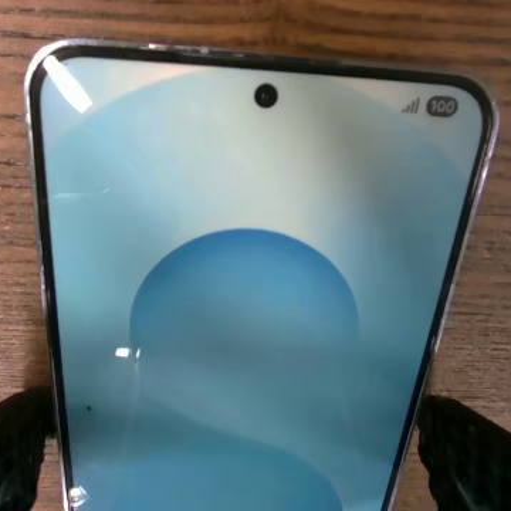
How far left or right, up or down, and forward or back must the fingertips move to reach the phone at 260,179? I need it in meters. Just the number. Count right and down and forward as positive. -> [0.004, -0.050, 0.003]
